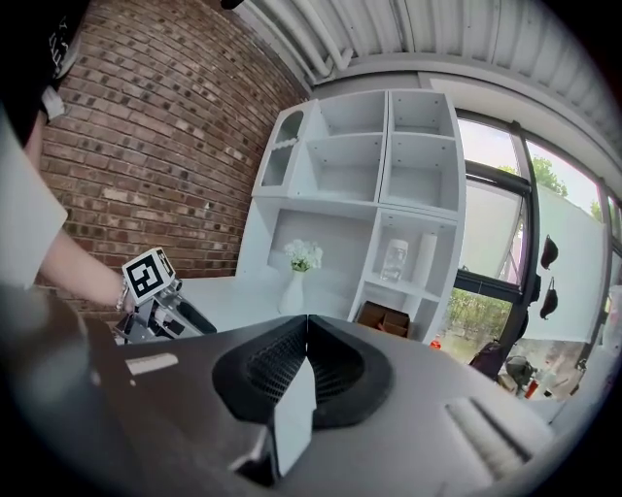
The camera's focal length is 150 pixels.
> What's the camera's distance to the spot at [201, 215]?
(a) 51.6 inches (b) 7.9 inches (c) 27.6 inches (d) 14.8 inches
(c) 27.6 inches
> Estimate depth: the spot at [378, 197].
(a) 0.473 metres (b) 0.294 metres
(a) 0.473 metres
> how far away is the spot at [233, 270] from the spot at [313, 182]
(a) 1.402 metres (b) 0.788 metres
(b) 0.788 metres
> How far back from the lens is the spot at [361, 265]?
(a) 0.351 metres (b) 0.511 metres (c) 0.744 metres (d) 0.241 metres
(c) 0.744 metres
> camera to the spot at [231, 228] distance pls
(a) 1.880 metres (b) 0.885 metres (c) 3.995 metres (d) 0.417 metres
(b) 0.885 metres
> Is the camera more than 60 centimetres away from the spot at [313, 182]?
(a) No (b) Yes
(b) Yes
